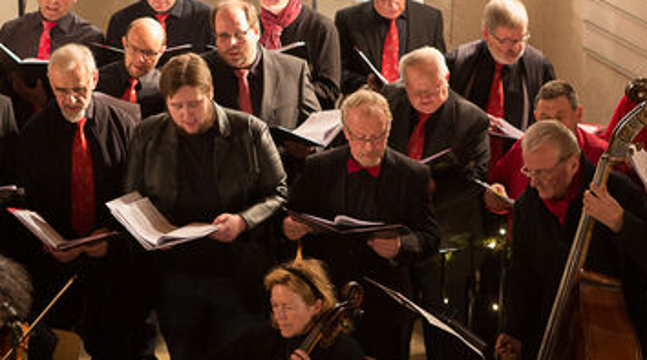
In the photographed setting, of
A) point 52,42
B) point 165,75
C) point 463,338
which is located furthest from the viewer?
point 52,42

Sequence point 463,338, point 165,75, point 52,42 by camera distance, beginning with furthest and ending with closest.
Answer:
point 52,42, point 165,75, point 463,338

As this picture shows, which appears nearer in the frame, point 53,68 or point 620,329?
point 620,329

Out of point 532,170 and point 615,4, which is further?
point 615,4

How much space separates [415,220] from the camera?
527 centimetres

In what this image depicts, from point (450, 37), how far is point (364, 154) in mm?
4239

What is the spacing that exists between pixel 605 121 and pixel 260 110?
9.83ft

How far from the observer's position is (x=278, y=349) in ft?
15.2

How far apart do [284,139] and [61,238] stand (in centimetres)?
114

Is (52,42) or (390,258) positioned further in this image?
(52,42)

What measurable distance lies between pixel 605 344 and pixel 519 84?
2405 mm

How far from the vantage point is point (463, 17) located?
30.3 feet

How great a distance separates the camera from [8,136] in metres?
5.66

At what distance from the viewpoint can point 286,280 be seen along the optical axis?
4487mm

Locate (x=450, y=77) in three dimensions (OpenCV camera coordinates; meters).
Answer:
(0.65, -0.53, 6.63)

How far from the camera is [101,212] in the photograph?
218 inches

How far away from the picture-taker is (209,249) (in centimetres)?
529

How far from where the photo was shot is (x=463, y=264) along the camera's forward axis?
5.79 meters

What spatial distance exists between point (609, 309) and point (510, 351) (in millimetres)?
595

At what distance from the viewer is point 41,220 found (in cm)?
523

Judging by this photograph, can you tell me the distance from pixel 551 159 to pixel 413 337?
7.09ft

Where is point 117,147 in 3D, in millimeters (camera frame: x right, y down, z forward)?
(-886, -142, 5557)

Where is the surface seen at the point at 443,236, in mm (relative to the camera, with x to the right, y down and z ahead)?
(524, 248, 5660)
